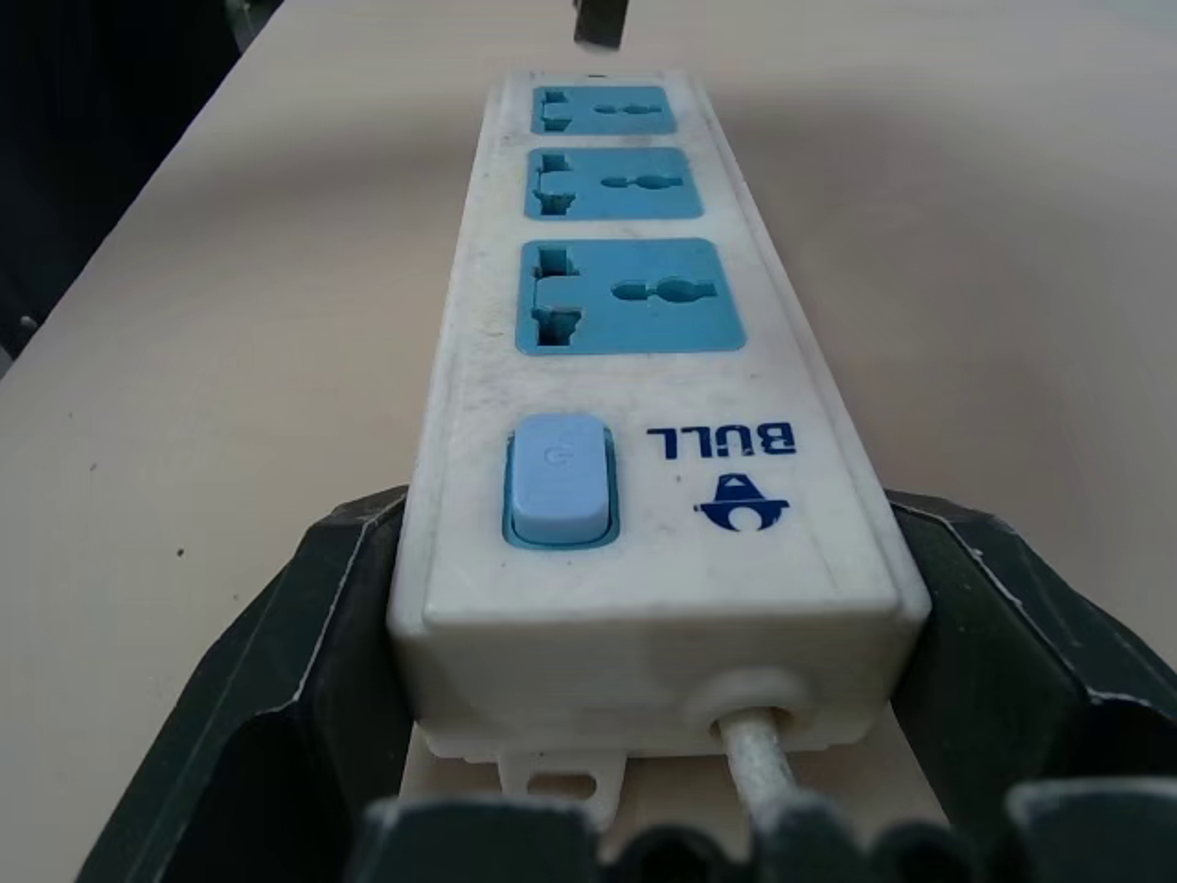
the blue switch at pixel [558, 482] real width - 0.01 meters.
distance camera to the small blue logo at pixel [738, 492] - 0.08 meters.
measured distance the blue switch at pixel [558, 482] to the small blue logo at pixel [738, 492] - 0.02 meters.
